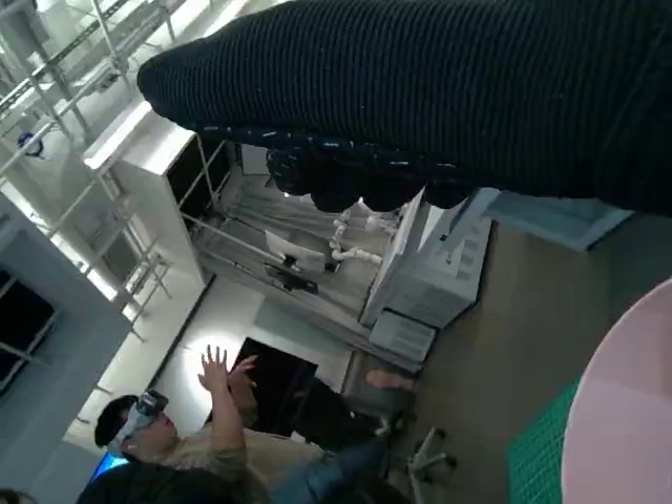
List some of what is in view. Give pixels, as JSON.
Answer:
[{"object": "person", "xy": [173, 447]}]

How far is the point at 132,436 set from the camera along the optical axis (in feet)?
3.883

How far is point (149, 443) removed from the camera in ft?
3.926
